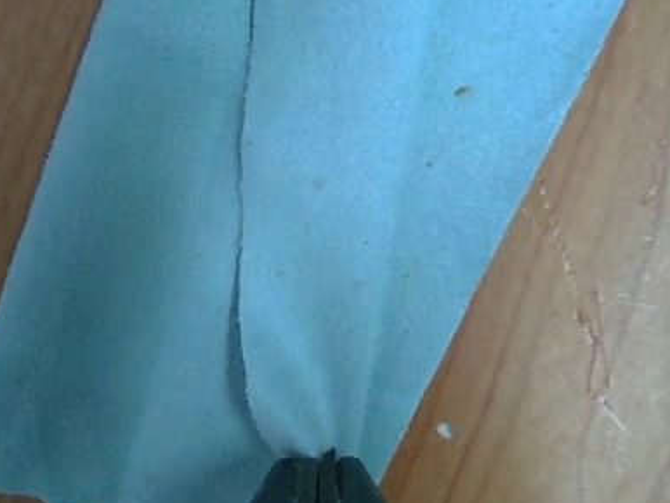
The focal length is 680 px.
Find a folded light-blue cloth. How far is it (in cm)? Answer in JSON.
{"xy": [365, 94], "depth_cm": 9.3}
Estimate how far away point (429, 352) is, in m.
0.097
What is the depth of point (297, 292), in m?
0.095
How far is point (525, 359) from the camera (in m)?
0.097
